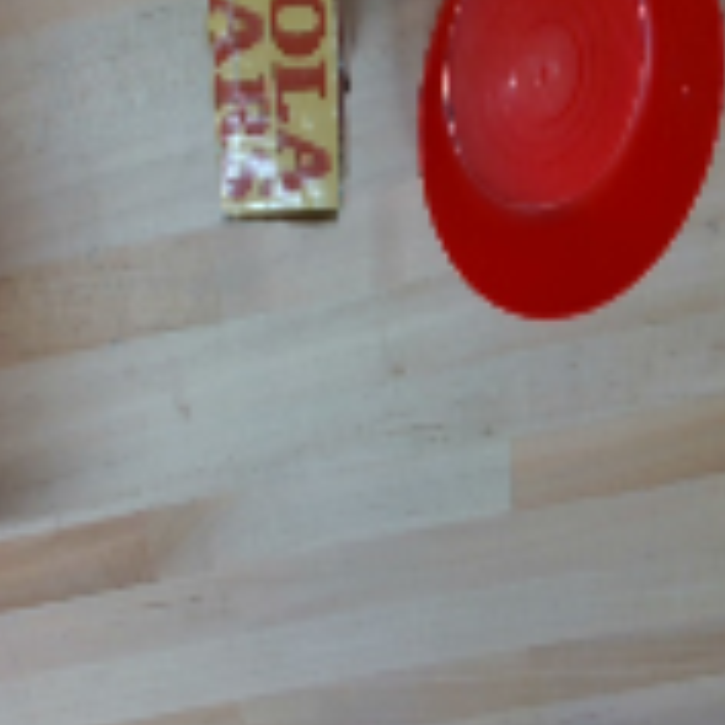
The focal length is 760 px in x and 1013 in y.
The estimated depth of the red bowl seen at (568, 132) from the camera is 33.4 cm.
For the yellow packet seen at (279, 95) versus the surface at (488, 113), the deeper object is the surface at (488, 113).
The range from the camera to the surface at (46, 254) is 35.4 cm.
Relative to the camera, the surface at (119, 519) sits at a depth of 40.6 cm.
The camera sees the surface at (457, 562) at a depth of 41.9 cm.
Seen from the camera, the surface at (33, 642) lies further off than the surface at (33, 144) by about 9.9 cm.
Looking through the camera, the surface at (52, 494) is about 40.0 cm away.
